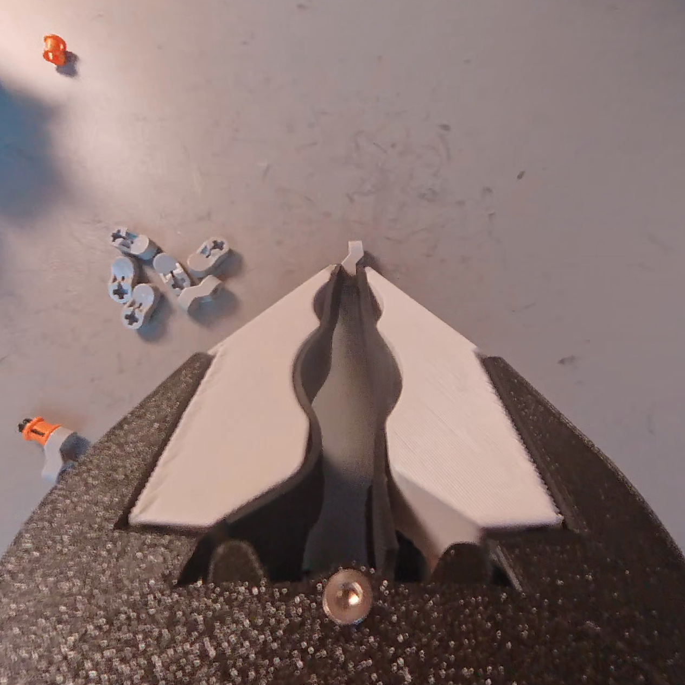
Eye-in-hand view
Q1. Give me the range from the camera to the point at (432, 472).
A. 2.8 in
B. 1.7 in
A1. A

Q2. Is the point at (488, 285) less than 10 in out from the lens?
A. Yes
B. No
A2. A

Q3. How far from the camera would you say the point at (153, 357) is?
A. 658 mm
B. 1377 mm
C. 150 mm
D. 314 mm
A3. C

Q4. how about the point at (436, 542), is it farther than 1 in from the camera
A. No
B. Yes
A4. B

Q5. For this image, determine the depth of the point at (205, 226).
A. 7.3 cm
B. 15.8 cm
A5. B

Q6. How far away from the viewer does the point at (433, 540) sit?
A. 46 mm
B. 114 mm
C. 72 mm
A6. C

